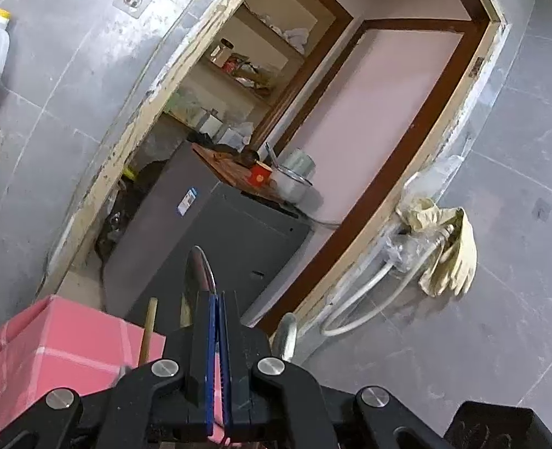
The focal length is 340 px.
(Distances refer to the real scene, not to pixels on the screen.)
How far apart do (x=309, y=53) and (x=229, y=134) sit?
2.346 ft

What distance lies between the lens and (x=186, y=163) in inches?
51.21

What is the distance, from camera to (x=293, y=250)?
1.39 metres

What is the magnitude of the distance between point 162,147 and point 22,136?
1320 millimetres

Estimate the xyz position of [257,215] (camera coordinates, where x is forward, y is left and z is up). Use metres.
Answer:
(1.208, 0.067, 0.031)

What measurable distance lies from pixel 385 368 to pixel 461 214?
47.0 cm

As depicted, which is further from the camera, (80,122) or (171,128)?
(171,128)

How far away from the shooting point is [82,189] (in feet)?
1.89

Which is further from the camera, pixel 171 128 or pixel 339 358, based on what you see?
pixel 171 128

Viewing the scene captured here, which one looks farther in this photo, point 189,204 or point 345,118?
point 345,118

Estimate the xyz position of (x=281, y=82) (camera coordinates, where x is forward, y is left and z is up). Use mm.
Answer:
(1975, -59, 875)

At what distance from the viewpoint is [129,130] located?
1.899ft

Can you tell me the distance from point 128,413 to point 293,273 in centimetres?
132.5

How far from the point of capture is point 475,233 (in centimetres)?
85.3

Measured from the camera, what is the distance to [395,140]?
1276mm

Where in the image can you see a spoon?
(199, 274)

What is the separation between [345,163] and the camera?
145.5 centimetres

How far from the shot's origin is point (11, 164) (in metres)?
0.49
